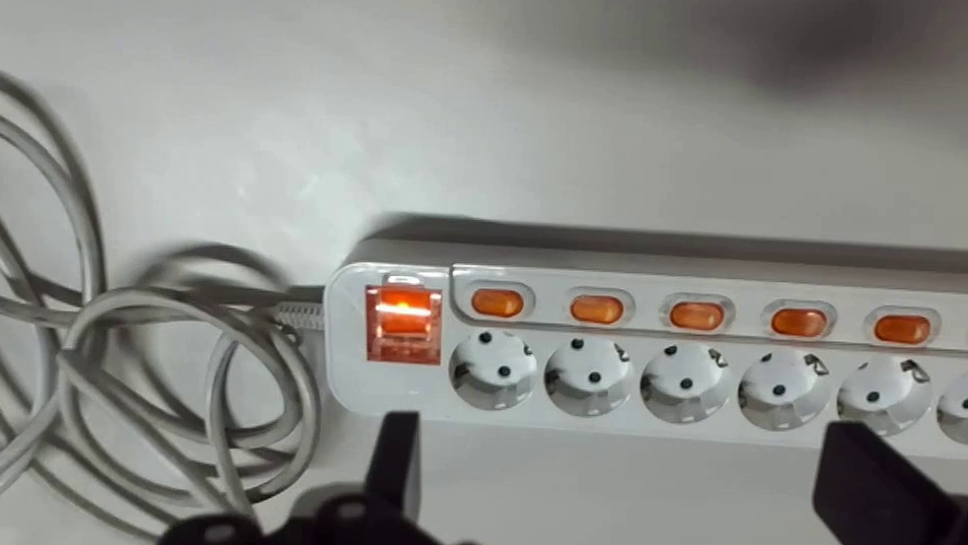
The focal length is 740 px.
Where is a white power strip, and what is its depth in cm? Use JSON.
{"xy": [595, 342], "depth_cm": 32.5}
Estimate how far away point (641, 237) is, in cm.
33.8
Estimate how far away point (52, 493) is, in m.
0.398
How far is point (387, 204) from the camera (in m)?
0.340
